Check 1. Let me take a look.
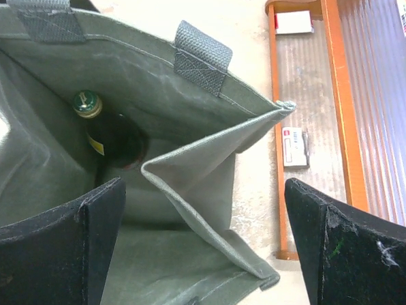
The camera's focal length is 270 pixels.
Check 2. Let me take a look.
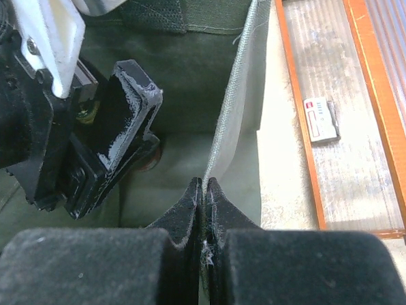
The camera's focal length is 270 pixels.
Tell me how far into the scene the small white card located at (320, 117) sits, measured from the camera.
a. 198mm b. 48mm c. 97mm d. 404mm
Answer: d
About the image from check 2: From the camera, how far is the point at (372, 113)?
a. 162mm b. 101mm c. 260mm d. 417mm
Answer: d
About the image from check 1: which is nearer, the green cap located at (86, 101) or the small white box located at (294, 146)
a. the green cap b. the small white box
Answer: a
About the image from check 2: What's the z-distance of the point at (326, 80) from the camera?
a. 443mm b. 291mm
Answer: a
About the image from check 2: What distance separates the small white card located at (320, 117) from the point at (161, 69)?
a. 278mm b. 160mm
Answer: a
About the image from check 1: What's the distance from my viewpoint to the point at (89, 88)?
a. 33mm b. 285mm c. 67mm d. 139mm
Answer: b
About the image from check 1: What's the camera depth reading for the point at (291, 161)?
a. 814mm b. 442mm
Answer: b
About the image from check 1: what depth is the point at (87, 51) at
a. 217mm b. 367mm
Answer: a
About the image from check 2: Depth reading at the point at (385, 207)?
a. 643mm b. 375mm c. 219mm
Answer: b
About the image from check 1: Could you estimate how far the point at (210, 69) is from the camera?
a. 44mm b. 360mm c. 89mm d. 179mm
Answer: d
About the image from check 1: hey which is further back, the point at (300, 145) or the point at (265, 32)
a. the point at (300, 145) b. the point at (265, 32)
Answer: b
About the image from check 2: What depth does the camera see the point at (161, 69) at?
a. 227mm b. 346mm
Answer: a
